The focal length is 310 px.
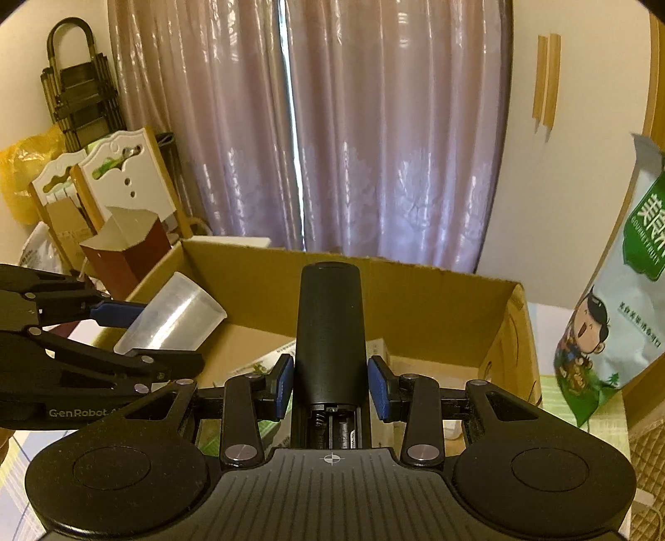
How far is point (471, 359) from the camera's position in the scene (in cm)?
29.5

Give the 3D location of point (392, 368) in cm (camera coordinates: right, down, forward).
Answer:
(6.3, 8.5, 31.7)

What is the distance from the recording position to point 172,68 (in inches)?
40.78

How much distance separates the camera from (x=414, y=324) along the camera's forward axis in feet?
0.931

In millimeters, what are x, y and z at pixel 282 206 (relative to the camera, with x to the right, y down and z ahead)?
(-234, -385, 1424)

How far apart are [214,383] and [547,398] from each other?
37.3cm

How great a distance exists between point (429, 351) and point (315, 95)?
1108 mm

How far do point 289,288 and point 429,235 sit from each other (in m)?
1.133

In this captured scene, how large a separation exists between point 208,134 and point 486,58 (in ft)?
3.957

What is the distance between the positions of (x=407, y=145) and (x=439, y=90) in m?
0.262

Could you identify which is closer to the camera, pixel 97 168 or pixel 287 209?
pixel 97 168

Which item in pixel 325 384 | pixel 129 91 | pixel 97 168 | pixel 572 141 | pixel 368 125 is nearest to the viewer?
pixel 325 384

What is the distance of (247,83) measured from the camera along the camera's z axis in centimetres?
104.7

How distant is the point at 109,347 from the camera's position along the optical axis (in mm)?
215

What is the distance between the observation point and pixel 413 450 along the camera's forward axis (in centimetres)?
6.0

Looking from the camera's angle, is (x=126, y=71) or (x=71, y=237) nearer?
(x=71, y=237)

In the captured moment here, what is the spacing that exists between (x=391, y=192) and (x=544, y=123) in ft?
2.586

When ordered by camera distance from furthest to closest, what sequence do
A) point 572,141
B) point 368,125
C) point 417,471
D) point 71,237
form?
1. point 368,125
2. point 71,237
3. point 572,141
4. point 417,471

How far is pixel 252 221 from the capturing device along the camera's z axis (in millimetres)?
1507

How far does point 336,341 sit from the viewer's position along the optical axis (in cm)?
14.5

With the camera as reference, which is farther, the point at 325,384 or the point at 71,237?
the point at 71,237

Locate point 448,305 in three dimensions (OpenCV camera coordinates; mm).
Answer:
(100, 15, 255)

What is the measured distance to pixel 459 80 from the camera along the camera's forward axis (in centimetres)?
82.4
